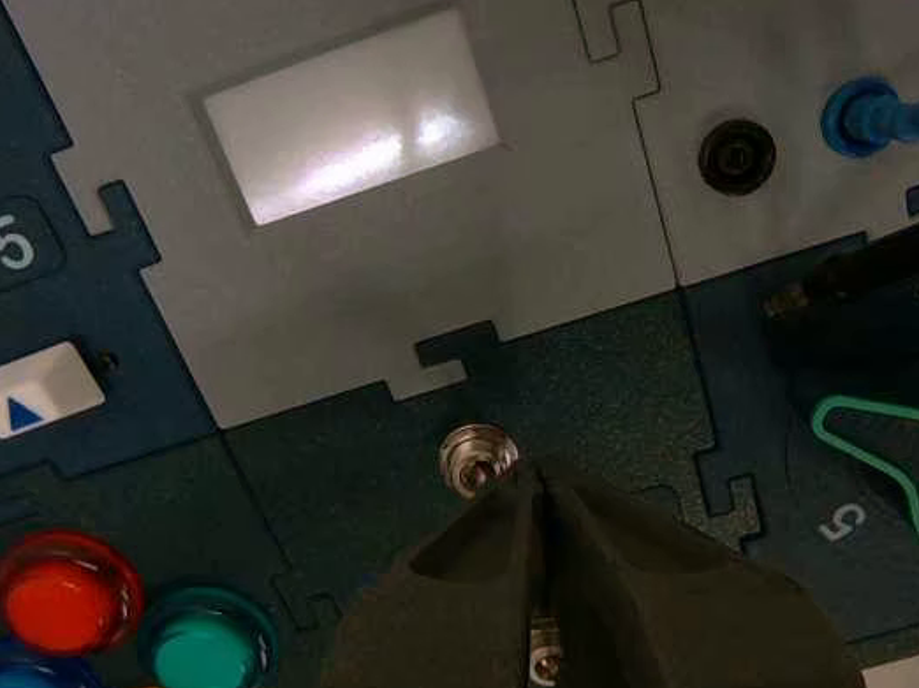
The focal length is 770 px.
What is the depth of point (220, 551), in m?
0.170
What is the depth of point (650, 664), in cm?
7.4
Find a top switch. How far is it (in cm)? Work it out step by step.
Position in the image: (476, 458)
Opposite edges: (444, 477), (506, 434)
Size in pixels = sqrt((506 - 444)^2 + (477 - 434)^2) = 75 px
True size: about 1.6 cm
Depth = focal length * true size / size in pixels = 770 * 1.6 / 75 = 16.4 cm
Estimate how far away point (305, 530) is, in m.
0.168
